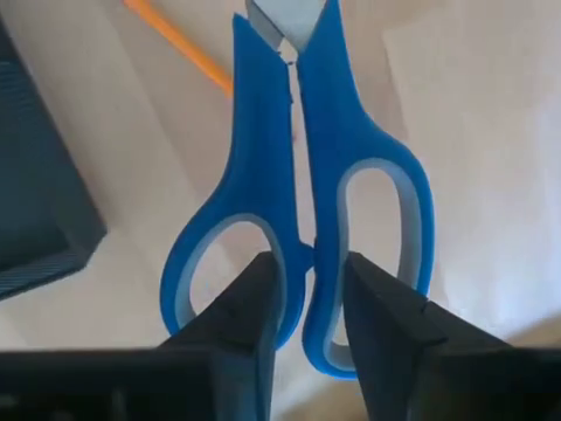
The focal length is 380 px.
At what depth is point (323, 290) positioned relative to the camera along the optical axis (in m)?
0.10

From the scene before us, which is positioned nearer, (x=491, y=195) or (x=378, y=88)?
(x=378, y=88)

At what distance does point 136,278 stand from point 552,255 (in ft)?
1.06

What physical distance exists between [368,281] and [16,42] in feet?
0.72

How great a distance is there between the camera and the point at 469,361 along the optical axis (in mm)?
45

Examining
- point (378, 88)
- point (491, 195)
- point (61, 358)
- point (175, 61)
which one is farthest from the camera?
point (491, 195)

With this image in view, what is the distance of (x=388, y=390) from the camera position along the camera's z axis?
70 mm

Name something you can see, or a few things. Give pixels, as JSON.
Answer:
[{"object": "scissors", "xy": [298, 200]}]

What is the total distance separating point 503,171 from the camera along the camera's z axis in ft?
0.91

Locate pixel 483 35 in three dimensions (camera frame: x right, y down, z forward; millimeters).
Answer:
(131, -113, 243)

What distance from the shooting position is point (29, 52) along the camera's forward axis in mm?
200

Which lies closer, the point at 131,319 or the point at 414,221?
the point at 414,221

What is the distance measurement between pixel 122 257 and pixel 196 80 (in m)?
0.12

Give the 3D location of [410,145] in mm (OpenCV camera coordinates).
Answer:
(88, -44, 258)

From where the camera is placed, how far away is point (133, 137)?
22.2cm

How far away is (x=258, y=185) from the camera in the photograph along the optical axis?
0.10m

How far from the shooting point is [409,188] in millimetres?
98

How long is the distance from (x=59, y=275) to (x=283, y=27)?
6.75 inches
